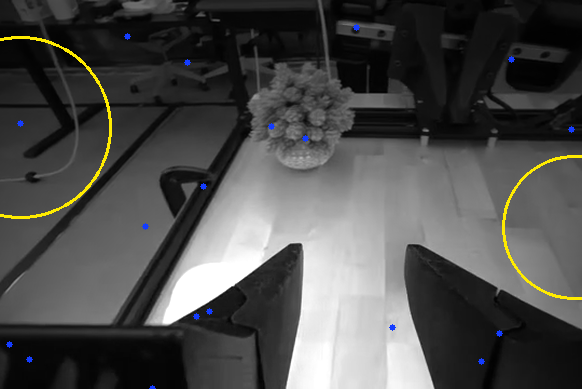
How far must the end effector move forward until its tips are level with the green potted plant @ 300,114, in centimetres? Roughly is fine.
36 cm.

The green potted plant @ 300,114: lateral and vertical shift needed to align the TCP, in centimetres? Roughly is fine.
Left by 4 cm, up by 0 cm.

